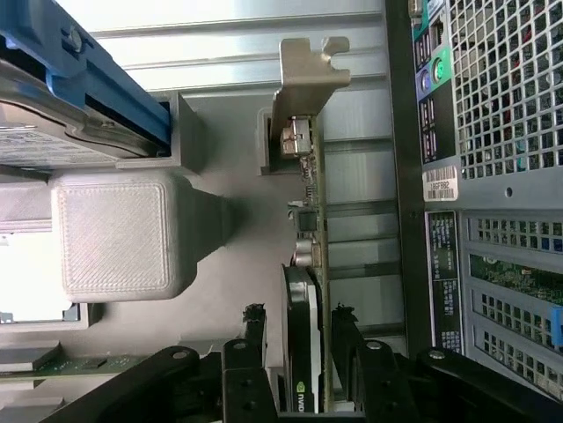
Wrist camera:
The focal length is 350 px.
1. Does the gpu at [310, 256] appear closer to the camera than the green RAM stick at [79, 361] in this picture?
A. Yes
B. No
A
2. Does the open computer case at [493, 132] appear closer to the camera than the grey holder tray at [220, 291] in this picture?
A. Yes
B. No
A
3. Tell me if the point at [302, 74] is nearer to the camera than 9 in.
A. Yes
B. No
A
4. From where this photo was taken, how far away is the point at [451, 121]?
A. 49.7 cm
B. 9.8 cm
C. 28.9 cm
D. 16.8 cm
D
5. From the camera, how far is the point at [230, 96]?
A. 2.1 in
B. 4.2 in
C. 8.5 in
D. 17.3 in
C
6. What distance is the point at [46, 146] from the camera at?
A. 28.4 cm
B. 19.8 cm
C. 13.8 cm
C
